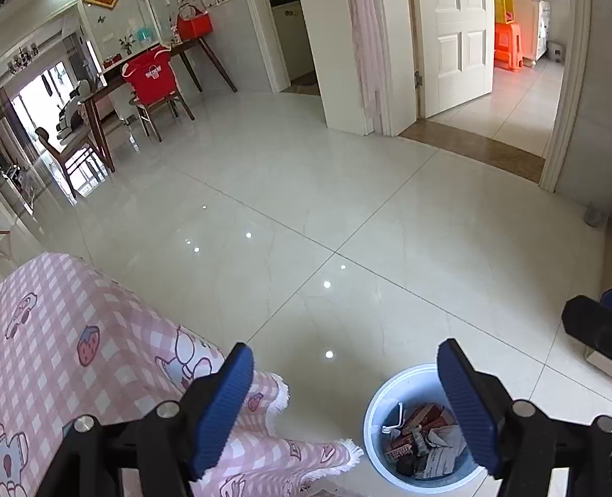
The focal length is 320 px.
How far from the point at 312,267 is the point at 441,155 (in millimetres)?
854

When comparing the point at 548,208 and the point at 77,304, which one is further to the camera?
the point at 548,208

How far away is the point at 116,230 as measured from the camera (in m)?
1.643

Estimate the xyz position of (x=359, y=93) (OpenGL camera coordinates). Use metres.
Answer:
(0.249, 0.788, -1.441)

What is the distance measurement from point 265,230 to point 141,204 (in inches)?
39.13

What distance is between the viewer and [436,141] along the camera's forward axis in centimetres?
146.2

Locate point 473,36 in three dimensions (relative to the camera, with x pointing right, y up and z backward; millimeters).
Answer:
(981, 1347, -1419)

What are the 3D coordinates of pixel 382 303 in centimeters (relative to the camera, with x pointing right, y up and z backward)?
(23.0, -16.7, -92.6)

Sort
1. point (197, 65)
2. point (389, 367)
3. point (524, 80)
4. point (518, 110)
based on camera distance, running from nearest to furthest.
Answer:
point (389, 367) → point (518, 110) → point (524, 80) → point (197, 65)

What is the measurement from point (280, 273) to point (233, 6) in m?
2.358

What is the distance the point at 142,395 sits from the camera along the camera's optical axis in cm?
14.8

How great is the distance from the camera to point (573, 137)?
2.724 ft

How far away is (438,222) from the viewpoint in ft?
3.571

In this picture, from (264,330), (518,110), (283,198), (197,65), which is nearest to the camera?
(264,330)

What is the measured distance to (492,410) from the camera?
63 millimetres

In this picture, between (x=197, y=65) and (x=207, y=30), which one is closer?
(x=207, y=30)

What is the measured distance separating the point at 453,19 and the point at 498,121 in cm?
67.8

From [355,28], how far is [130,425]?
1548mm

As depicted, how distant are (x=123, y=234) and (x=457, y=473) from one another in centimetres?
182.7

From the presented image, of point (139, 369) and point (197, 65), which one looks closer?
point (139, 369)

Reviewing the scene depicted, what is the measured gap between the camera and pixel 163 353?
237 mm

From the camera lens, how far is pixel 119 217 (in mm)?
1736

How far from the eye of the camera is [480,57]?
5.102 feet
